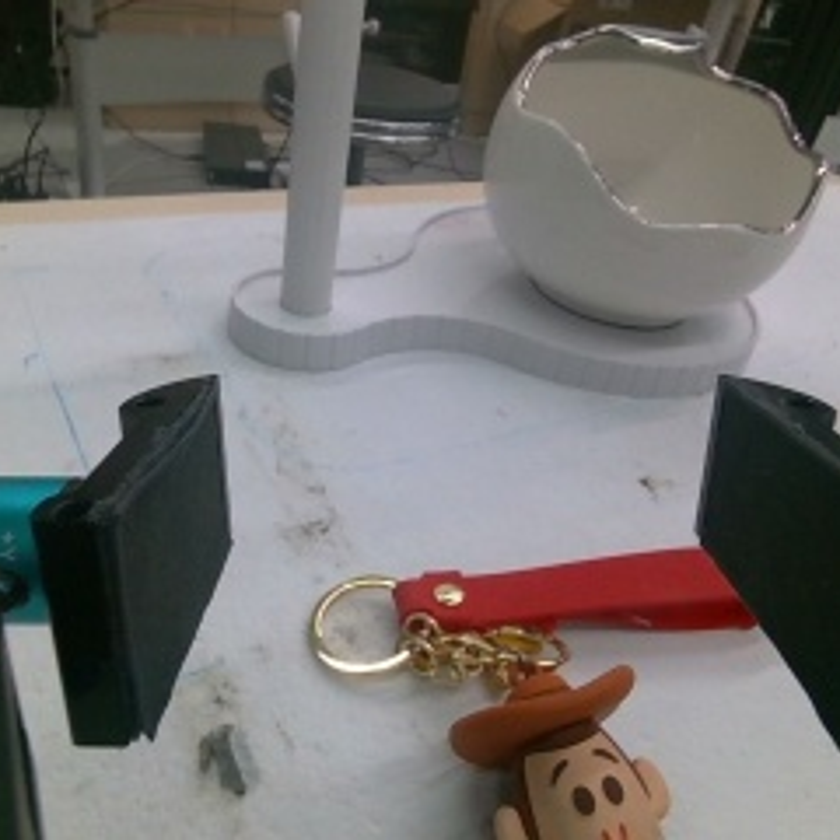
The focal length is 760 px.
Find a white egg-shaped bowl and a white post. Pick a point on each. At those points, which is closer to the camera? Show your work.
White egg-shaped bowl: pixel (652, 176), depth ~ 36.8 cm
White post: pixel (330, 50), depth ~ 24.5 cm
Comparison: 24.5 < 36.8
Closer to the camera: white post
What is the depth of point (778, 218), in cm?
31.5
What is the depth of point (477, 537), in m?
0.227
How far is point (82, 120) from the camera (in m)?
1.633
